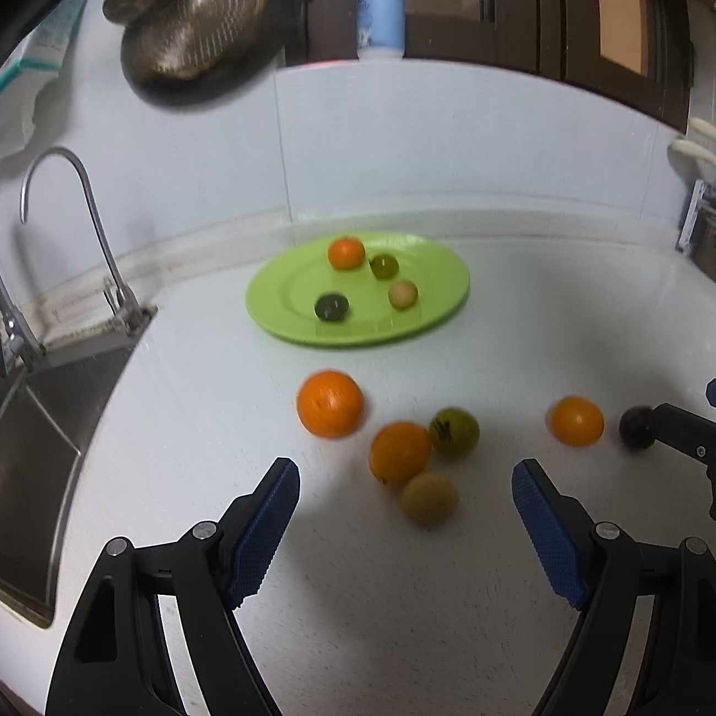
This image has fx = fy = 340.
<question>Measured horizontally, which side edge of the photo is a longer distance from the dark fruit seen at (637,428): right or left?
(1) right
(2) left</question>
<answer>2</answer>
<question>Would shifting the dark fruit seen at (637,428) a little to the right in the picture bring it closer to the tan fruit seen at (429,500) there?
(1) no
(2) yes</question>
<answer>1</answer>
